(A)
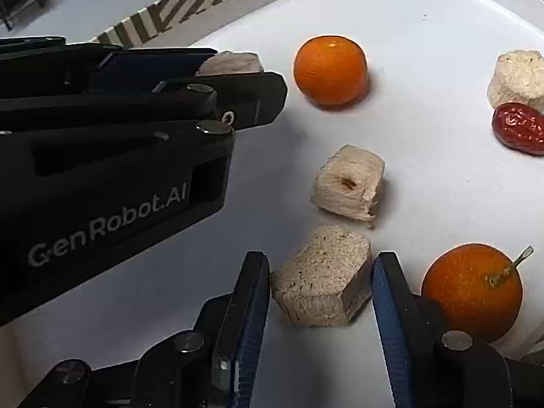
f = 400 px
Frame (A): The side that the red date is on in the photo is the right.
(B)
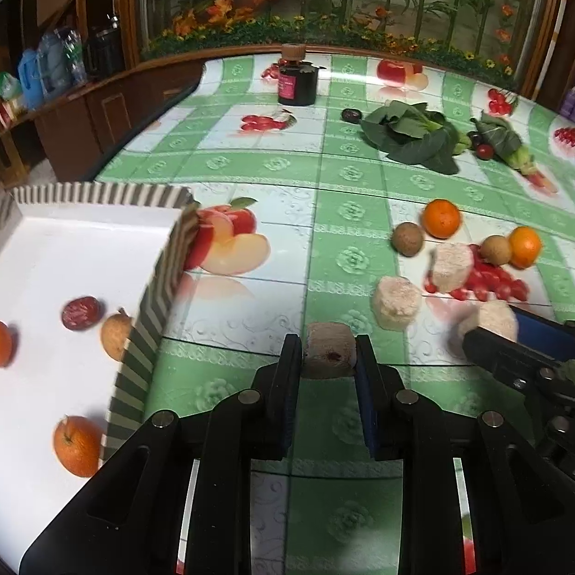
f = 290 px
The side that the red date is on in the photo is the left.
